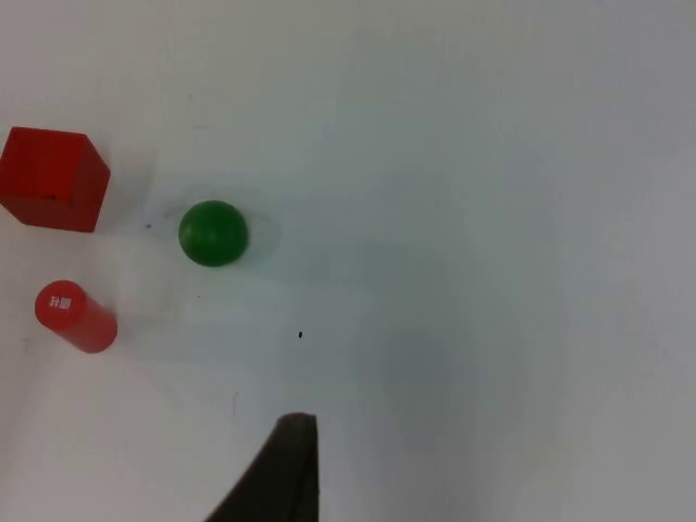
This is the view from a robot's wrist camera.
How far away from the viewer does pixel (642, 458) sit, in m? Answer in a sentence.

From where the picture was taken, pixel (642, 458) is about 0.402 m away.

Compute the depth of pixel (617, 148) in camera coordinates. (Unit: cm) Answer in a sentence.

The camera is separated from pixel (617, 148) by 48.1 cm.

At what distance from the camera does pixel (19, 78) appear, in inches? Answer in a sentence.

Pixel (19, 78) is at a depth of 19.5 in.

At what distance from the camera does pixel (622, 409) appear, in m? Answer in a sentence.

From where the picture was taken, pixel (622, 409) is about 0.412 m away.

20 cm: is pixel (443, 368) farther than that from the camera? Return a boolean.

true

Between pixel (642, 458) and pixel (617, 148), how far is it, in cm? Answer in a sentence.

Measured in 3D, the distance from pixel (617, 148) to pixel (642, 458) is 21.8 cm.

